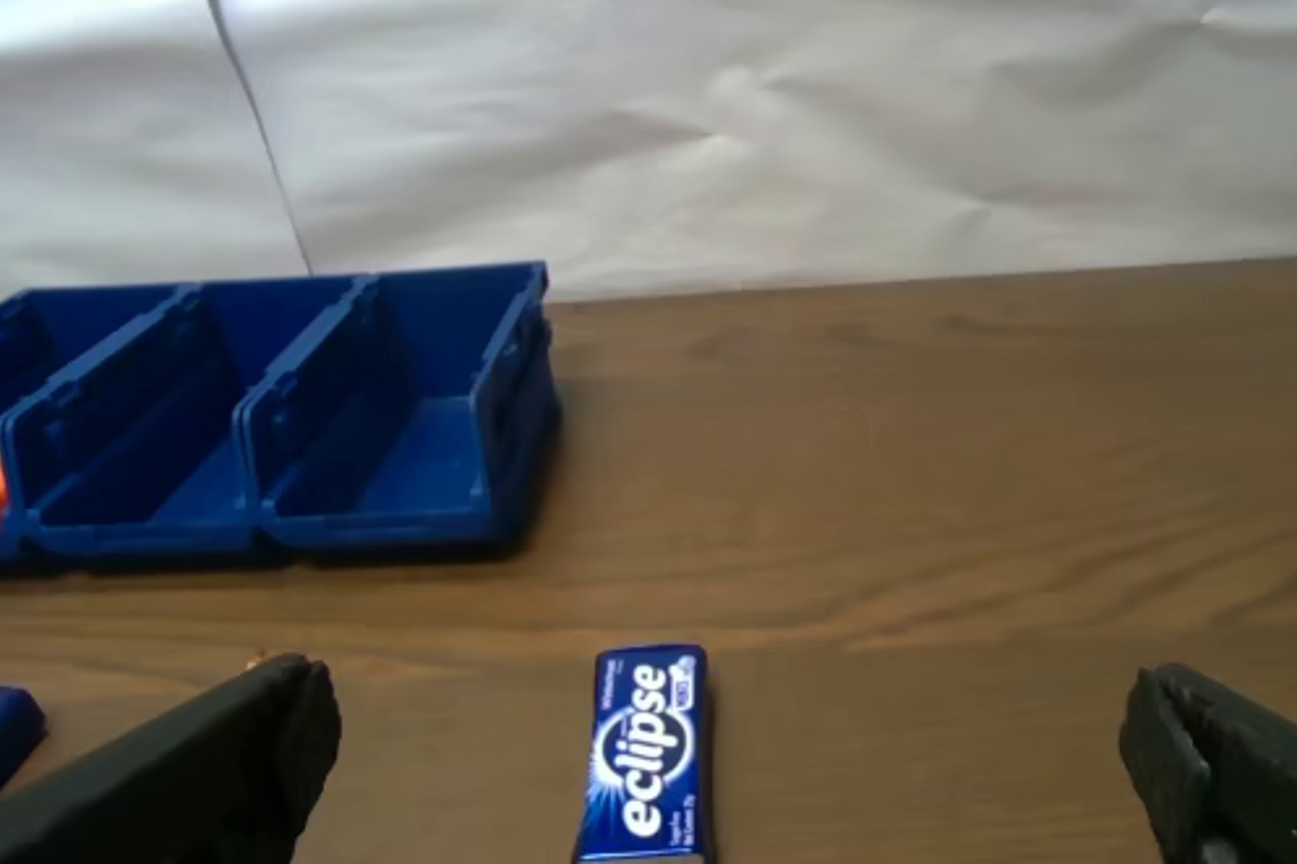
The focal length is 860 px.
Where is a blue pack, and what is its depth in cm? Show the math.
Location: (651, 729)
Edge pixels: (591, 753), (708, 753)
Size in pixels = 708 - 591 = 117 px
Physical size ≈ 3.6 cm
Depth = focal length × physical size / size in pixels = 860 × 3.6 / 117 = 26.5 cm
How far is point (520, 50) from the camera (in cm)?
52.8
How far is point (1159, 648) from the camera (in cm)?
31.3
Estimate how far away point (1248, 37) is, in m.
0.547
